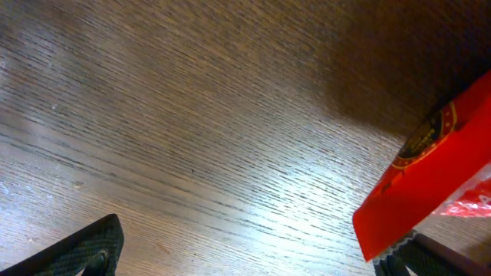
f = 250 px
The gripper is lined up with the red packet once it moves 57 mm right and 29 mm up.
